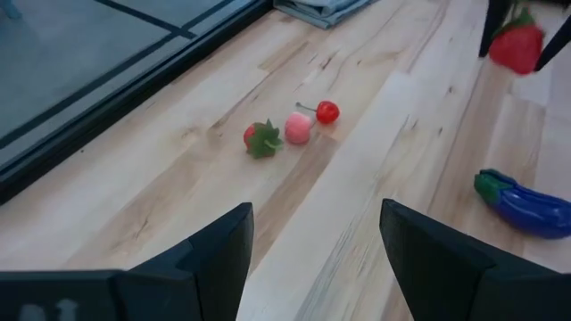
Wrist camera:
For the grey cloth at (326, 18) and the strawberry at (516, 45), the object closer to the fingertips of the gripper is the strawberry.
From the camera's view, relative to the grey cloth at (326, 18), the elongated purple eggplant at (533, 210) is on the right.
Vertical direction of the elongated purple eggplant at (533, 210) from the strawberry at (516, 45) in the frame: down
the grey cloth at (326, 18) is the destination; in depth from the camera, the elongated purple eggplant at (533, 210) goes farther
